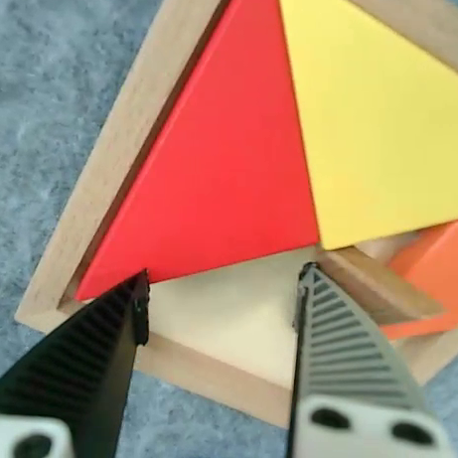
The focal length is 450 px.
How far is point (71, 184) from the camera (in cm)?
11.5
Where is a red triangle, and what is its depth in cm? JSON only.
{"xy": [218, 197], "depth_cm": 10.7}
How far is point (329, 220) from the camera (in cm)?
10.9
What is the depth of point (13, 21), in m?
0.098
